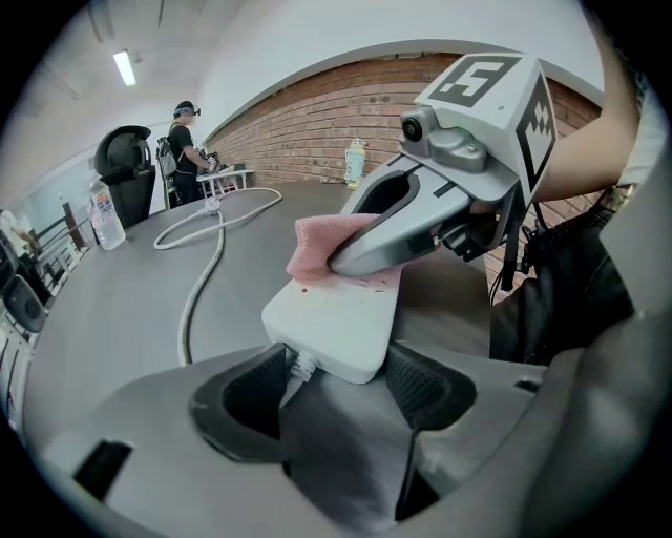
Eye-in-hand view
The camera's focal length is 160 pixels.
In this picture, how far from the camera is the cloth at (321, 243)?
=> 0.105 metres
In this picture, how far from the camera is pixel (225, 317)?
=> 0.122 metres
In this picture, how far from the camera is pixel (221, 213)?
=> 0.314 metres
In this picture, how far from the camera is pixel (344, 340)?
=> 0.090 metres
